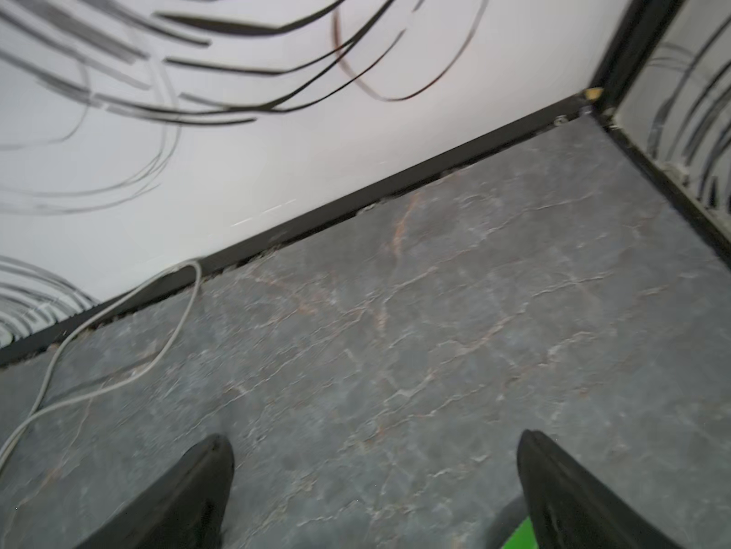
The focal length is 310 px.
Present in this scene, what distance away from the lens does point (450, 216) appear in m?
0.296

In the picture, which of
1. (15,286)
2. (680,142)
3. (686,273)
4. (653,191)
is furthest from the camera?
(15,286)

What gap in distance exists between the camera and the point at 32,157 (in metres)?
0.227

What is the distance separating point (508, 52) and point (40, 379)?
54.1 centimetres

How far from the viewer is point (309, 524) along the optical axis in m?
0.229

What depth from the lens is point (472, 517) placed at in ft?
0.691

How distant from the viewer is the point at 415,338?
10.30 inches

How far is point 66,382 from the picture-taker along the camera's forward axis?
0.313m

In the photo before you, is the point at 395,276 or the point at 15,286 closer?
the point at 395,276

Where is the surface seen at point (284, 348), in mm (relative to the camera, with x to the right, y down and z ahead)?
(-73, 63, 281)

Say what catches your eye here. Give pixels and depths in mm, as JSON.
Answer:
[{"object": "back wall", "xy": [278, 157], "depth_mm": 284}]

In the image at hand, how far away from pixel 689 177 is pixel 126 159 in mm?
514

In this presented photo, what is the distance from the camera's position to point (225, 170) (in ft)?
0.921

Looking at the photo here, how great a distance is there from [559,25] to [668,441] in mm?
317

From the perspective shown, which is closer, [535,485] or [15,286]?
[535,485]

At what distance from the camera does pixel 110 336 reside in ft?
1.060

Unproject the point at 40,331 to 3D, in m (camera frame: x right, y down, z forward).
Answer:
(-0.378, 0.063, 0.368)

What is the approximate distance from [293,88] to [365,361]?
215mm
